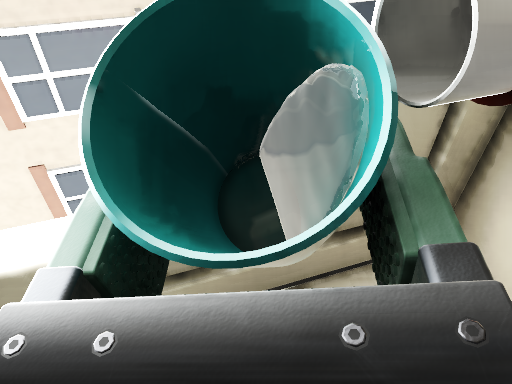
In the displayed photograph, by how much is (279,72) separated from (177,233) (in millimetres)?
63

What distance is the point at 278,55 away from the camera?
117mm

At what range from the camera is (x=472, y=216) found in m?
0.31

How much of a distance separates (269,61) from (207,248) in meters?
0.06

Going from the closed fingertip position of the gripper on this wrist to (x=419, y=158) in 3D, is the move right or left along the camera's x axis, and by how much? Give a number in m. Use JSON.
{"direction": "right", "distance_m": 0.041}

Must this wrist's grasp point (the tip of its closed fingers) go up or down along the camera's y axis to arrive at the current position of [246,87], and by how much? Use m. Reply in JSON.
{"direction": "up", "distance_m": 0.030}

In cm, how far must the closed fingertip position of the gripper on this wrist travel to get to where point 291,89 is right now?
3.1

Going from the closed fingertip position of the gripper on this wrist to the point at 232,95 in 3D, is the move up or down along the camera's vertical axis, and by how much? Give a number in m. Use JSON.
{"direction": "up", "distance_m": 0.028}

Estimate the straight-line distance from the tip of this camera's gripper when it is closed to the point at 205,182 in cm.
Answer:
4.1

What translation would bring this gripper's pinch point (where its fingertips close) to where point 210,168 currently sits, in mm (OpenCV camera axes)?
(-22, -3, 34)

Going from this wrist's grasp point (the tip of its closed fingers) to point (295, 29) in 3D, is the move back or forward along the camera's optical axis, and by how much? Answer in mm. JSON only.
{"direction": "back", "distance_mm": 28}

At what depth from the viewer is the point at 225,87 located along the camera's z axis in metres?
0.13

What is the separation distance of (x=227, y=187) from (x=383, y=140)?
114 millimetres

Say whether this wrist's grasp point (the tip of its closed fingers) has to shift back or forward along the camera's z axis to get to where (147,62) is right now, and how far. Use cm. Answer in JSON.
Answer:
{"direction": "back", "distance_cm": 2.7}

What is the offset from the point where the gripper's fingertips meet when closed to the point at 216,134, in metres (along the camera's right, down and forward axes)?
(-0.018, -0.016, 0.023)

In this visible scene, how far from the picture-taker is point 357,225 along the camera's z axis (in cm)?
31.2

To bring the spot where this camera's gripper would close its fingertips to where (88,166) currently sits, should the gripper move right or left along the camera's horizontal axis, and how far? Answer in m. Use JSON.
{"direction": "left", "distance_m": 0.040}

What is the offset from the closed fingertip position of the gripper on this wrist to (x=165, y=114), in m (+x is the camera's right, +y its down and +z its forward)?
(-0.031, -0.018, -0.010)

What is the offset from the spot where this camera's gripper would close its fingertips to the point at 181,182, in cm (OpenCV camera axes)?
(-2.9, 0.4, 0.9)

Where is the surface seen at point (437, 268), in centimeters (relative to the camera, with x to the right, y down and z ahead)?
(3.5, 1.5, 7.1)
